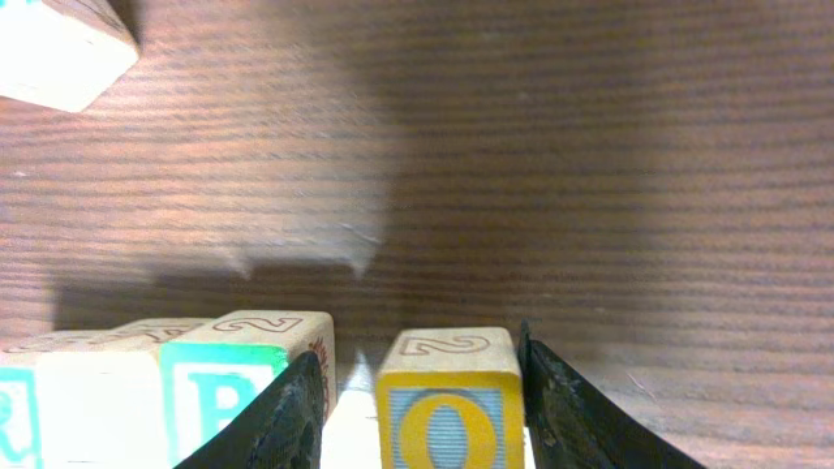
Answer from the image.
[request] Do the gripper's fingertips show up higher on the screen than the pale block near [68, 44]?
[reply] no
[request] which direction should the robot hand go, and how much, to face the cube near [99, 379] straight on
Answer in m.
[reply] left 0.069 m and up 0.003 m
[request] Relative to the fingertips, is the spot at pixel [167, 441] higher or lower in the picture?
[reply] lower
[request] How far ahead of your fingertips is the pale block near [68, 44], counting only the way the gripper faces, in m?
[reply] 0.042 m
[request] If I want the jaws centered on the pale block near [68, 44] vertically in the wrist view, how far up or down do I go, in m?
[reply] up 0.070 m
